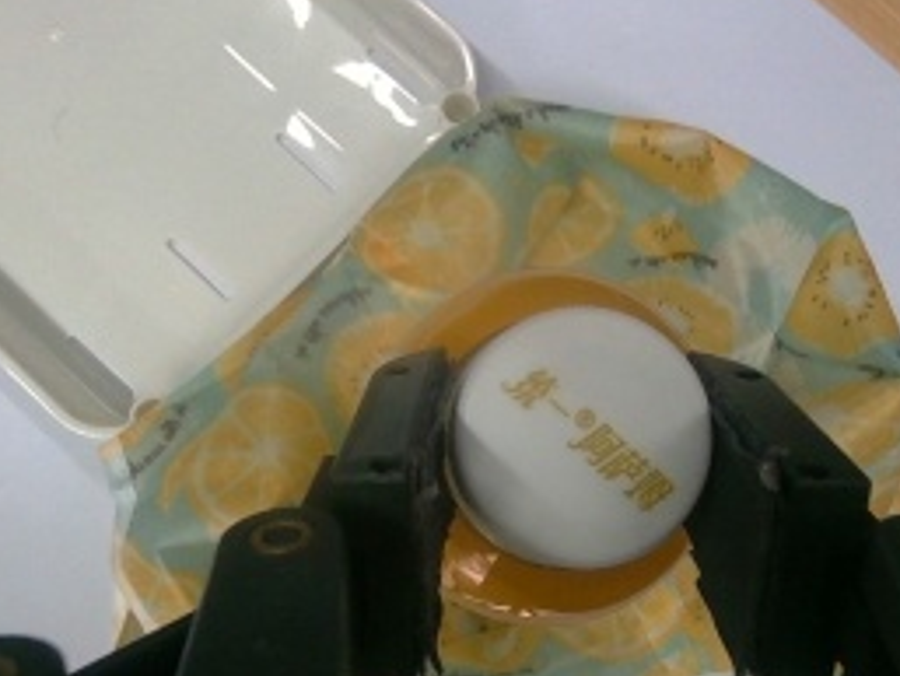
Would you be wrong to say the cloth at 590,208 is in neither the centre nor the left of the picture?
no
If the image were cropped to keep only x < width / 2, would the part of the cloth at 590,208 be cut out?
yes
